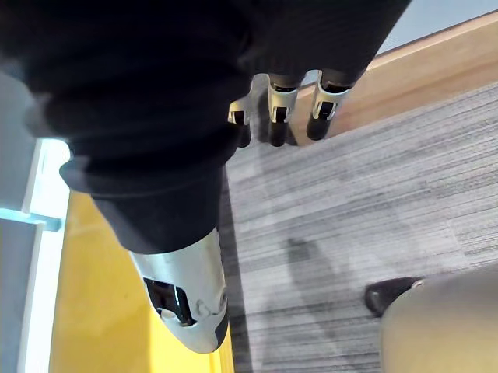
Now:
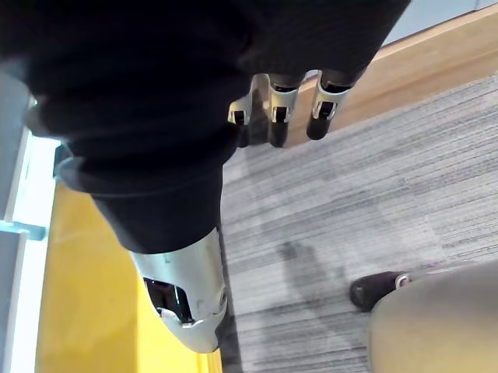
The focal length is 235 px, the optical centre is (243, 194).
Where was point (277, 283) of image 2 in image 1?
[289, 283]
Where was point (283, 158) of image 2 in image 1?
[298, 156]
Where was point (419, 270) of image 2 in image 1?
[438, 276]
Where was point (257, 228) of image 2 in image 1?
[270, 227]
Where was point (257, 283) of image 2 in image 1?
[269, 282]
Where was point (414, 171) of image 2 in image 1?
[437, 173]
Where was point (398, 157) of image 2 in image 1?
[420, 158]
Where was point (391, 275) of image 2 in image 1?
[409, 281]
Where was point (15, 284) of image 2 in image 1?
[31, 274]
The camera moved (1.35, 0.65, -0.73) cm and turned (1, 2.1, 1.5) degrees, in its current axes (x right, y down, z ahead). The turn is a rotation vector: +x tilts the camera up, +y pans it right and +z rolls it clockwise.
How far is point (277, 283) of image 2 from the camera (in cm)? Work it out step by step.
In image 1: (289, 283)
Lens distortion: small
Without the rotation = (289, 283) rotated by (-1, -2.1, -1.5) degrees = (283, 286)
Disparity in x = 283 − 277 = 6 px, too small to triangulate
Estimated depth ≈ 59.1 cm
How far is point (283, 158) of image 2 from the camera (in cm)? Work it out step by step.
In image 1: (298, 156)
Lens distortion: small
Without the rotation = (298, 156) rotated by (-1, -2.1, -1.5) degrees = (288, 159)
Disparity in x = 288 − 283 = 5 px, too small to triangulate
Estimated depth ≈ 69.4 cm
